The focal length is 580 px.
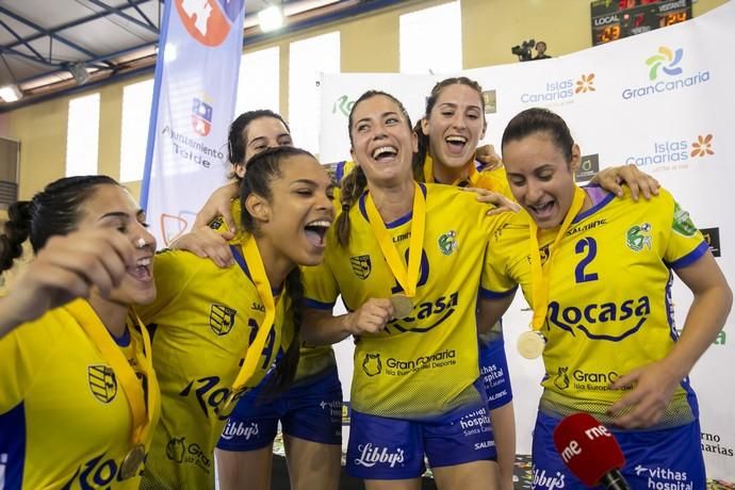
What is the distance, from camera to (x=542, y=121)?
6.39 feet

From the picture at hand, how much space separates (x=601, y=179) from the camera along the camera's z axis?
2.04 metres

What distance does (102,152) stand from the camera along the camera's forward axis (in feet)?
39.1

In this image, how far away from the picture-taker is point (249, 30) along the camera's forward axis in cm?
1012

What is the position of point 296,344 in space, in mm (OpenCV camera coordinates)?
(-280, 394, 2283)

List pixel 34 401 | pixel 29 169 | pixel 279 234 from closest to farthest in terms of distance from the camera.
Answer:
pixel 34 401 → pixel 279 234 → pixel 29 169

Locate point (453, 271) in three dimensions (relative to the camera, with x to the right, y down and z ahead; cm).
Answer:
(32, 10, 219)

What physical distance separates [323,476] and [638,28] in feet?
19.9

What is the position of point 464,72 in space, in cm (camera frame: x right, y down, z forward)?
(88, -155, 521)

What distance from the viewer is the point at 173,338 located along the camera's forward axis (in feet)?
6.08

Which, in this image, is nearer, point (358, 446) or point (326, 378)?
point (358, 446)

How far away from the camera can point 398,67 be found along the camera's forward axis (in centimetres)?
868

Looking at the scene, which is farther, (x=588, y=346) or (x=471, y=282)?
(x=471, y=282)

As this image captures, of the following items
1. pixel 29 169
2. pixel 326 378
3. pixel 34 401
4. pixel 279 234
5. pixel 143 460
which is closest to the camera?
pixel 34 401

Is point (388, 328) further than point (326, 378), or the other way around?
point (326, 378)

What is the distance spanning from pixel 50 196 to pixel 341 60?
8161 mm

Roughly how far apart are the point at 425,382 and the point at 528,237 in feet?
2.12

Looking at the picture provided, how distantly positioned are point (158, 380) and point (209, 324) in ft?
0.79

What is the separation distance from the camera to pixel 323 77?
542 cm

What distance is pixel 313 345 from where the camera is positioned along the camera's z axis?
2484 millimetres

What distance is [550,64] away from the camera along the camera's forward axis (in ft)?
16.4

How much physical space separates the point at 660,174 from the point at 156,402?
13.7 feet

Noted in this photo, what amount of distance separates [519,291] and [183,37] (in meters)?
3.56
